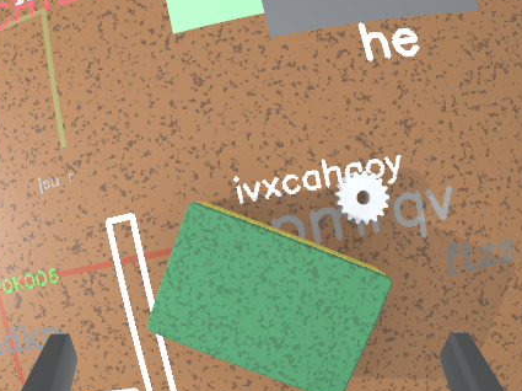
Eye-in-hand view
**Left of the end effector or right of it, where's the gear near (371, 197)?
1. right
2. left**
1.

**With 6.1 centimetres more along my pointing direction, would I still be short of the sponge near (268, 300)?
1. No
2. Yes**
2.

**Along the approach direction, how far must the gripper still advance to reach the gear near (371, 197)?
1. 11.9 centimetres
2. 7.2 centimetres**
1.

